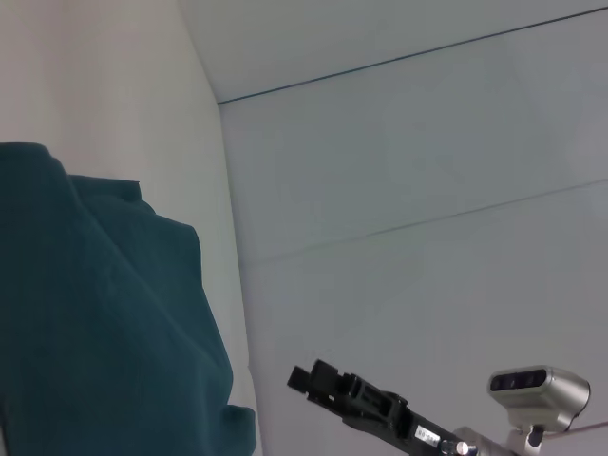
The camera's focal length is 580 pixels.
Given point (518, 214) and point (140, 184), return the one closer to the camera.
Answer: Point (140, 184).
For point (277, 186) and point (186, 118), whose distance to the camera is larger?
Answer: Point (277, 186).
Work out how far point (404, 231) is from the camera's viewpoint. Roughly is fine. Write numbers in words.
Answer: One hundred one centimetres.
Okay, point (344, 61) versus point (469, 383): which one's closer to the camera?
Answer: Point (469, 383).
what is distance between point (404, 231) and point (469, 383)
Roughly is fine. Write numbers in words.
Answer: Twenty-eight centimetres.
